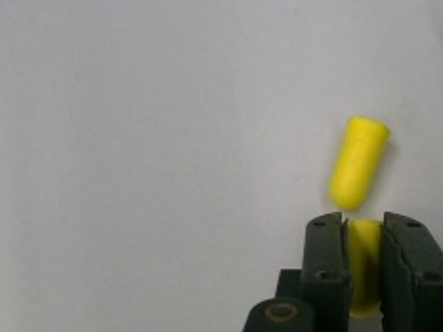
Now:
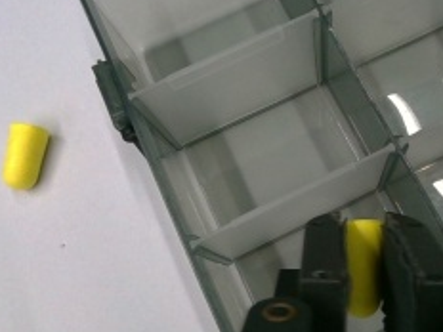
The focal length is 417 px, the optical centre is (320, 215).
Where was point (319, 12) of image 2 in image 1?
out of view
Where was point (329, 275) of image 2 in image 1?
on the gripper
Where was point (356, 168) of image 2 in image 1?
out of view
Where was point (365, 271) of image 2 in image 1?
moved
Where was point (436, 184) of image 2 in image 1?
out of view
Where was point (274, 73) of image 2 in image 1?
out of view
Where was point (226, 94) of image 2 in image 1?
out of view
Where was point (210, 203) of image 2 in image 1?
out of view
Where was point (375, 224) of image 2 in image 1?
on the gripper
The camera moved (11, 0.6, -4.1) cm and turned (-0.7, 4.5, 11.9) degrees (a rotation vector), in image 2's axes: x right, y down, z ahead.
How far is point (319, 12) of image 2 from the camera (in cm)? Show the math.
Same point in image 1: out of view, so can't triangulate
Depth ≈ 12.4 cm
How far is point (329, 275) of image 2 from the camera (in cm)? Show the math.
Same point in image 1: it moves with the camera, so can't triangulate
Depth ≈ 7.5 cm
